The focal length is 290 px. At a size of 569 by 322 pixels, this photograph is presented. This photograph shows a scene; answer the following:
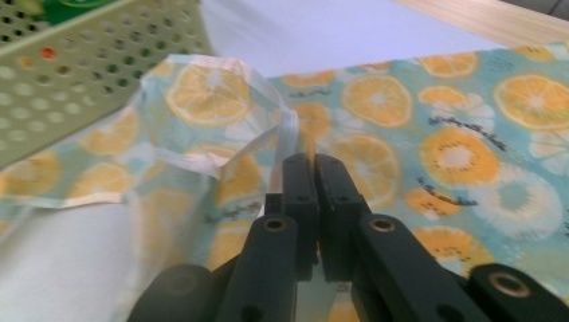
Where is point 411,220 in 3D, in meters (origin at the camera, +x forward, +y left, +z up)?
(0.166, -0.073, -0.034)

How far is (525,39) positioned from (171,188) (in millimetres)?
334

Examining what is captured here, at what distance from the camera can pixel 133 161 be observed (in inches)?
8.75

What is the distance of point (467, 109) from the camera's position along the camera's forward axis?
0.211 metres

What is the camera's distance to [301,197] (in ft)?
0.265

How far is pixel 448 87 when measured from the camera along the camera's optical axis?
8.72 inches

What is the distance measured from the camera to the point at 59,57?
21.1 centimetres

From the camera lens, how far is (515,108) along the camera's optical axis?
203mm

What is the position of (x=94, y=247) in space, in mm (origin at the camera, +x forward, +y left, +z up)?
(191, 125, -57)

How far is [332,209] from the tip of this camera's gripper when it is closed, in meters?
0.037

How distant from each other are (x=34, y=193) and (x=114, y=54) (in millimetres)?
121

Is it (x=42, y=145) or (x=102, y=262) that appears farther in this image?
(x=42, y=145)

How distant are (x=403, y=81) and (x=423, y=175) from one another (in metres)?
0.086

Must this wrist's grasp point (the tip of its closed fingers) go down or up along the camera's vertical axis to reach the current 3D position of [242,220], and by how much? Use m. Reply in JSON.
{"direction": "down", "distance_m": 0.027}

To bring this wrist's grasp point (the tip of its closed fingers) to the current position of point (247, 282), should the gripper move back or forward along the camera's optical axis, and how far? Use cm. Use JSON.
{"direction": "back", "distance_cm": 5.8}

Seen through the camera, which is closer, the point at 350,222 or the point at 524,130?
the point at 350,222

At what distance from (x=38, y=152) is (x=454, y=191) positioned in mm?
322

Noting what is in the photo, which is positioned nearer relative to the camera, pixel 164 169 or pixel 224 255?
pixel 224 255

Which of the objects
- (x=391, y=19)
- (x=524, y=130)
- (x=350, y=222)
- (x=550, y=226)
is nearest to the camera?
(x=350, y=222)

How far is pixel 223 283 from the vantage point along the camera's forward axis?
6.1 cm

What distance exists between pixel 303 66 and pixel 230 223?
166 mm

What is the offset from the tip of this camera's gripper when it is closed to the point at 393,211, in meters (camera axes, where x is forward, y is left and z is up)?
(0.058, -0.056, -0.021)

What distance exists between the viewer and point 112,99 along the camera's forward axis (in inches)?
10.03

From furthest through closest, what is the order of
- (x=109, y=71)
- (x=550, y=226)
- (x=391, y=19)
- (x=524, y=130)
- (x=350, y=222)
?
(x=391, y=19) → (x=109, y=71) → (x=524, y=130) → (x=550, y=226) → (x=350, y=222)

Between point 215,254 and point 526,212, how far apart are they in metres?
0.178

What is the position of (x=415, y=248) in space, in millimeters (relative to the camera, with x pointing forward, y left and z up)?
(61, -28, -18)

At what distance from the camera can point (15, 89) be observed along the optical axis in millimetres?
208
